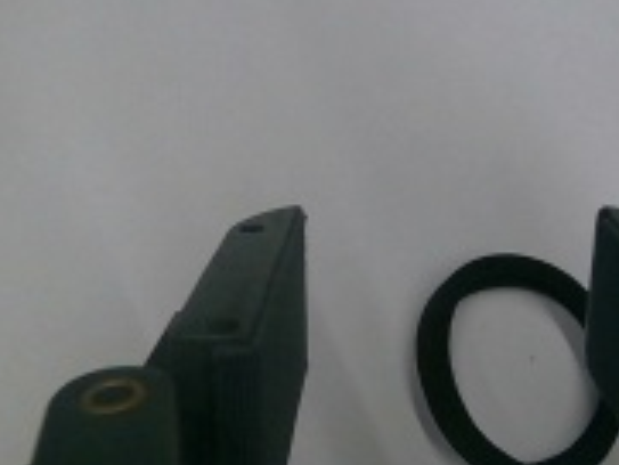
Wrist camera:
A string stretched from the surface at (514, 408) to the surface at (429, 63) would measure 8.5cm.
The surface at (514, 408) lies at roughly 15.4cm from the camera.
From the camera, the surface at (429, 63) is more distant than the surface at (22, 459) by 3.9cm.
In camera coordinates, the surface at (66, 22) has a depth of 17.4cm.
